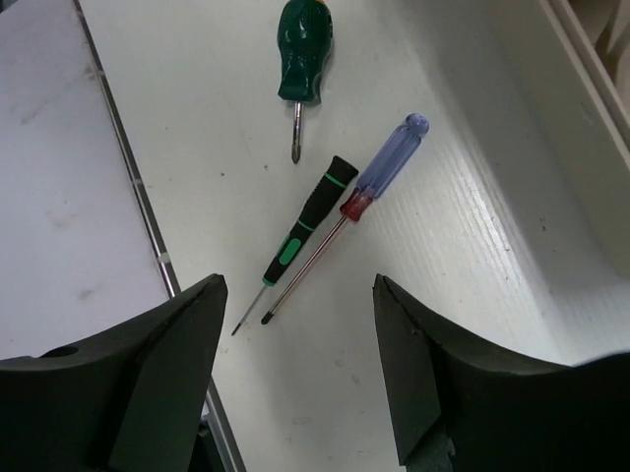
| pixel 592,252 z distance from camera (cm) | 21.4 |
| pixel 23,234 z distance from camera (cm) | 33.9 |
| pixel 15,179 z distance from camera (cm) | 33.8 |
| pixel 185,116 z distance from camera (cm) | 28.7 |
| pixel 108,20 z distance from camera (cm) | 30.3 |
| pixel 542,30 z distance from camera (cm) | 13.7 |
